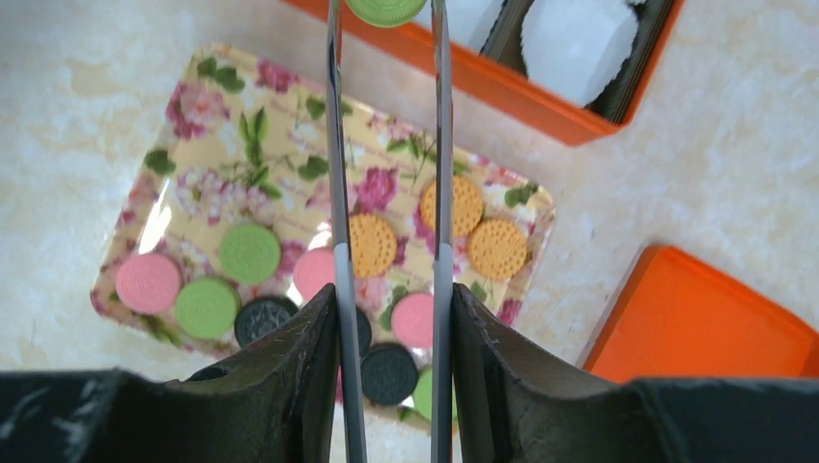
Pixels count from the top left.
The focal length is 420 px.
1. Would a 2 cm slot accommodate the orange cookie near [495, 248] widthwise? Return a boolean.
false
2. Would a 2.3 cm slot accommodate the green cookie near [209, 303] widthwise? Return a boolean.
false
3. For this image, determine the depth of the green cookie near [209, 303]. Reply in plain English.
The green cookie near [209, 303] sits about 30.1 cm away.
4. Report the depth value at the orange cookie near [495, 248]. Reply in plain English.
Looks like 32.7 cm.
